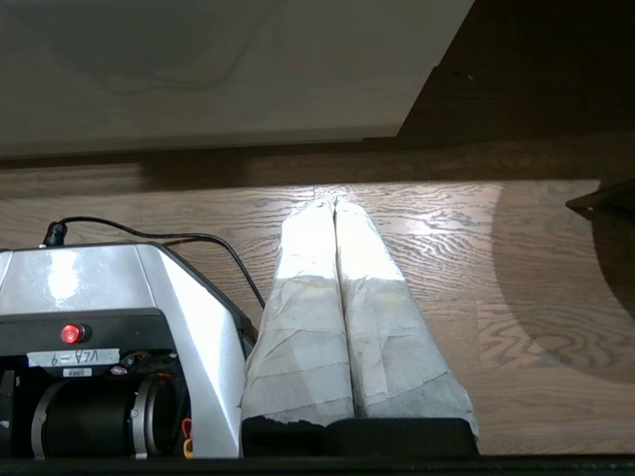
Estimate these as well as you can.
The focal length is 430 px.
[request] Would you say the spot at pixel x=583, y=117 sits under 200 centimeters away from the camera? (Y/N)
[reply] Y.
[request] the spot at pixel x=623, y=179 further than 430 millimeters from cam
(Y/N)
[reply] Y.
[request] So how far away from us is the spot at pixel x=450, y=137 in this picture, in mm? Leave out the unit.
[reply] 875
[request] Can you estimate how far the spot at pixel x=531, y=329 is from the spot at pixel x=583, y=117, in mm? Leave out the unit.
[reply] 450
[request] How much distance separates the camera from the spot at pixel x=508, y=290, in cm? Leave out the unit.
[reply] 84.7
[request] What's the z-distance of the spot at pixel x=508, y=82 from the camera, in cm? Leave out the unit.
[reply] 89.4
